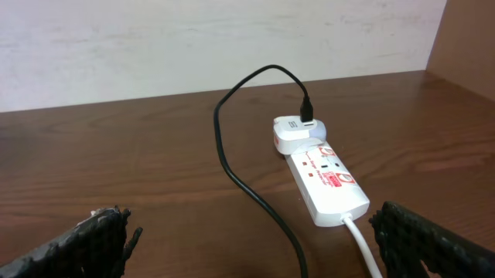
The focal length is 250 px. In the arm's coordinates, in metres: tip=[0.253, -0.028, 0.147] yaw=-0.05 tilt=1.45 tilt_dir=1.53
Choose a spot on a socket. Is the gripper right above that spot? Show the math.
Socket: at (329, 181)
Going straight down, the gripper lands: below the image
Offset right in the image ≈ 0.087 m
Offset up in the image ≈ 0.158 m
Image right, in the arm's axes = (cos(yaw), sin(yaw)) = (cos(-0.05), sin(-0.05)) = (0.999, -0.050)
Image up, in the arm's axes = (-sin(yaw), cos(yaw)) = (0.050, 0.999)
Move = offset right * image right + offset up * image up = 0.087 * (0.999, -0.050) + 0.158 * (0.050, 0.999) = (0.095, 0.153) m
Target = tip + move = (0.253, -0.028) + (0.095, 0.153) = (0.348, 0.125) m
Length of the move = sqrt(0.095^2 + 0.153^2) = 0.180 m
Lined up (within 0.02 m)? 0.180 >= 0.02, so no
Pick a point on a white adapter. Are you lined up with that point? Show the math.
White adapter: at (294, 135)
Going straight down, the gripper lands: below the image
Offset right in the image ≈ 0.056 m
Offset up in the image ≈ 0.220 m
Image right, in the arm's axes = (cos(yaw), sin(yaw)) = (cos(-0.05), sin(-0.05)) = (0.999, -0.050)
Image up, in the arm's axes = (-sin(yaw), cos(yaw)) = (0.050, 0.999)
Move = offset right * image right + offset up * image up = 0.056 * (0.999, -0.050) + 0.220 * (0.050, 0.999) = (0.067, 0.217) m
Target = tip + move = (0.253, -0.028) + (0.067, 0.217) = (0.320, 0.189) m
Length of the move = sqrt(0.067^2 + 0.217^2) = 0.227 m
Lined up (within 0.02 m)? 0.227 >= 0.02, so no
